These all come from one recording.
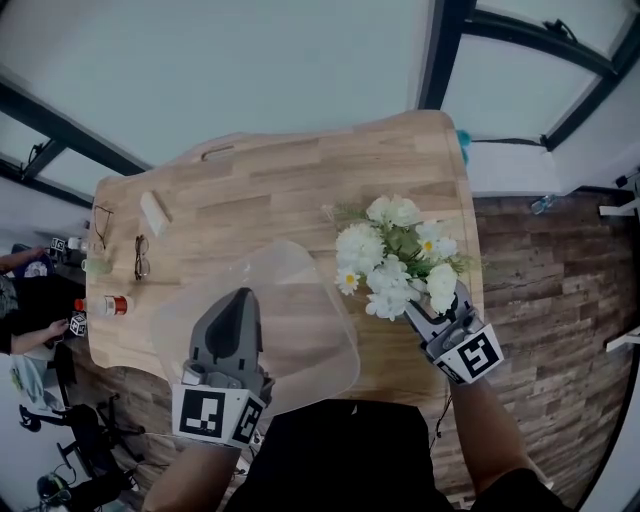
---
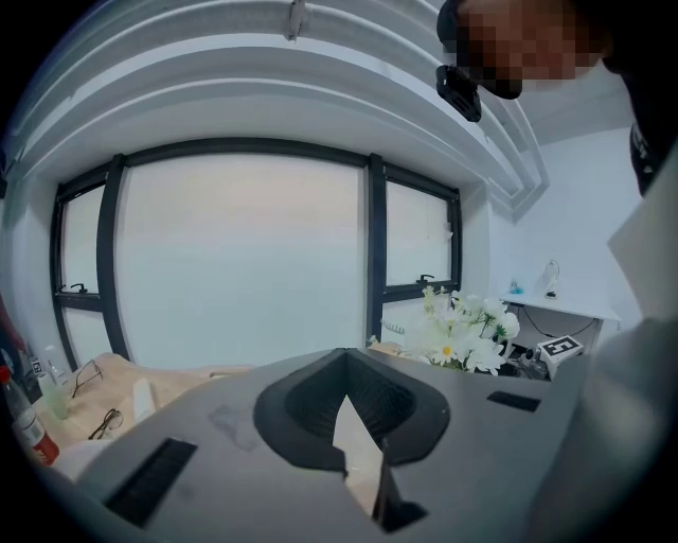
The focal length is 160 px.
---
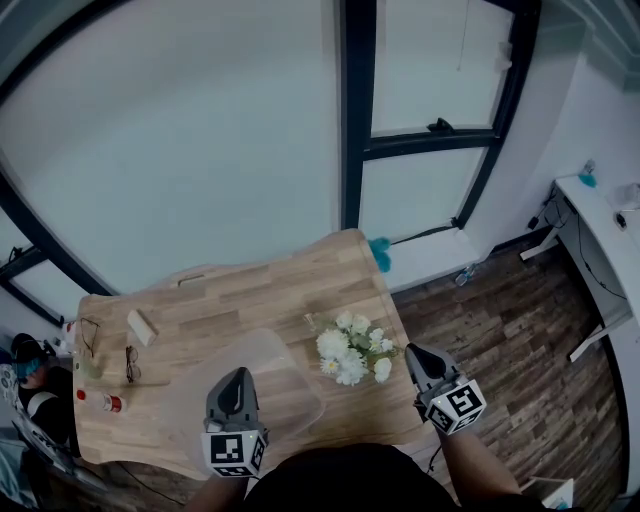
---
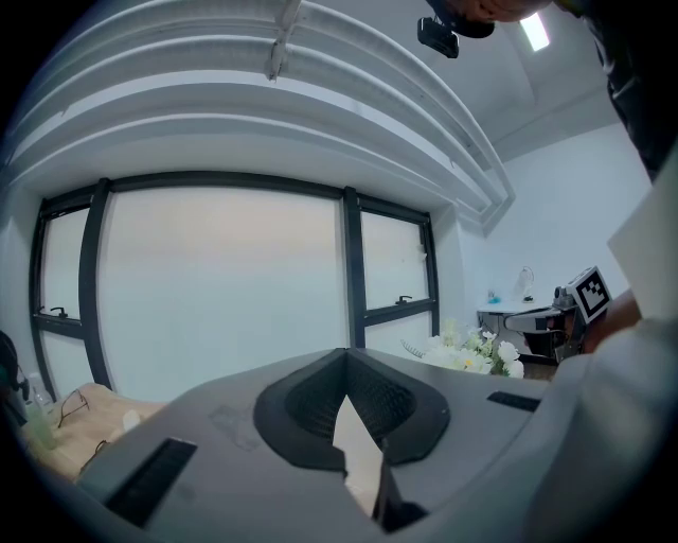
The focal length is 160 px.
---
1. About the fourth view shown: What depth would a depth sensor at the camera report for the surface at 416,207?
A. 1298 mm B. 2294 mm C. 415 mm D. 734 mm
A.
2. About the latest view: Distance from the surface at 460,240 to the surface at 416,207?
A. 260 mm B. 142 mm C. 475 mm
C.
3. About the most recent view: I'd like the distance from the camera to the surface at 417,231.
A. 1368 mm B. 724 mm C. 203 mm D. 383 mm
A.
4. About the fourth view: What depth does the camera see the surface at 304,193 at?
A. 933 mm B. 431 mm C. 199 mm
A.
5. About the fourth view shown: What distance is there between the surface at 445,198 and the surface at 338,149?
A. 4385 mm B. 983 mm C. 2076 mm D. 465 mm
B.
